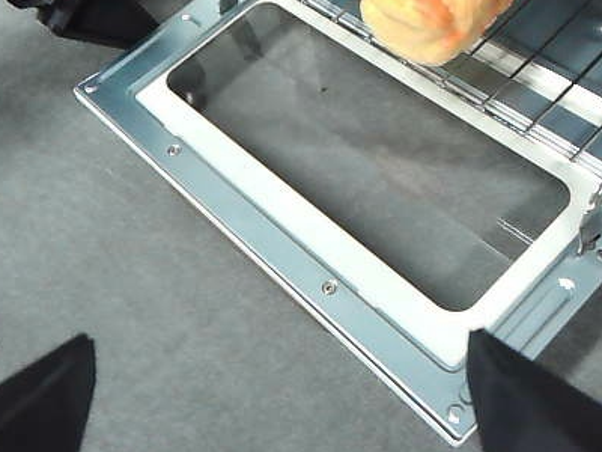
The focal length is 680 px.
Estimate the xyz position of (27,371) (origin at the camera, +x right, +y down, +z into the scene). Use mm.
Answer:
(-42, 22, 105)

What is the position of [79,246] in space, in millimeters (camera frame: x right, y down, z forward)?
(-133, 12, 405)

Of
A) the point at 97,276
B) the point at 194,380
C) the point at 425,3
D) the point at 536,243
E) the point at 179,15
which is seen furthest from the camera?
the point at 179,15

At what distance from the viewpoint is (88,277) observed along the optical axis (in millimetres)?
393

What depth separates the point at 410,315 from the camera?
0.319 m

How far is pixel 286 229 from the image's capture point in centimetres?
35.0

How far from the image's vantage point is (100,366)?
1.193 feet

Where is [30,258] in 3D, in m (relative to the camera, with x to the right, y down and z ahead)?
(-0.162, 0.019, 0.405)

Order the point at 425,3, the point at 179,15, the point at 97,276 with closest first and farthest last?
the point at 425,3, the point at 97,276, the point at 179,15

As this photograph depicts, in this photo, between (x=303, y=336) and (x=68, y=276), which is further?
(x=68, y=276)

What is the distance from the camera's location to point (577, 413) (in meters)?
0.092

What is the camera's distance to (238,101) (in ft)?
1.458

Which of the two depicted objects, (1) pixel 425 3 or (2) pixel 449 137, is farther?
(2) pixel 449 137

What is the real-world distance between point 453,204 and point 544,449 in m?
0.294

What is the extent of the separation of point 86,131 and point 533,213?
0.941 ft

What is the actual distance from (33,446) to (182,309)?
278 mm

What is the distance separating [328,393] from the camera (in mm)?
339

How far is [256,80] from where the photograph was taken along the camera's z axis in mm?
451

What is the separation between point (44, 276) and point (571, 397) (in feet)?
1.162

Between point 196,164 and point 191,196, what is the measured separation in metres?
0.020

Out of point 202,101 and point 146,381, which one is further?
point 202,101

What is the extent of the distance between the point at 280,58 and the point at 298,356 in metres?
0.211

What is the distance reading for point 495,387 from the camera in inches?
4.27
